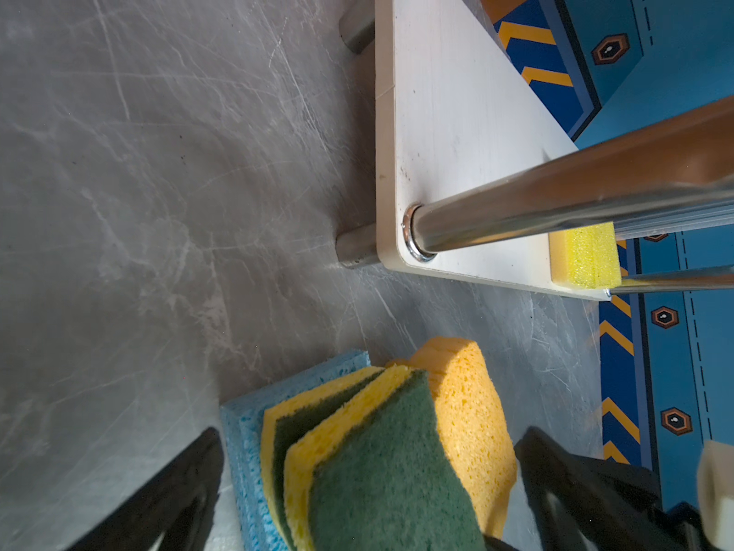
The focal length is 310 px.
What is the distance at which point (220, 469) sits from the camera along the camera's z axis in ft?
0.32

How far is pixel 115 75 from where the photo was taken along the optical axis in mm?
138

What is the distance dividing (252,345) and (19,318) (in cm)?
8.6

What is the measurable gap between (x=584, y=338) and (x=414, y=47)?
0.62 meters

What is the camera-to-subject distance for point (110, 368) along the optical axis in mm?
129

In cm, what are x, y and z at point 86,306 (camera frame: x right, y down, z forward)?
(-11.2, 1.2, 12.6)

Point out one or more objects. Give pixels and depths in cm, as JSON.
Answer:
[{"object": "light blue sponge", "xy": [244, 429], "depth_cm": 13.4}]

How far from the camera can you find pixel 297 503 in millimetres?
104

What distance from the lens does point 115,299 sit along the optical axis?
132 mm

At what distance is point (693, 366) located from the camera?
603 millimetres

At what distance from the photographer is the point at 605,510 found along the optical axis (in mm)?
64

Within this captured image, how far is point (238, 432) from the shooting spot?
136 millimetres

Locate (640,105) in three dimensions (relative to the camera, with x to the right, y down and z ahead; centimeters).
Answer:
(46.6, -27.0, 51.0)

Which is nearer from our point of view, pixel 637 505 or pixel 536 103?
pixel 637 505

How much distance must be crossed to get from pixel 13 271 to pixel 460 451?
0.21 metres

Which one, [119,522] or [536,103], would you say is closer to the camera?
[119,522]

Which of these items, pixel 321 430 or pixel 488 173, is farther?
pixel 488 173

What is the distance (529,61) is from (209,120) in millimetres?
539
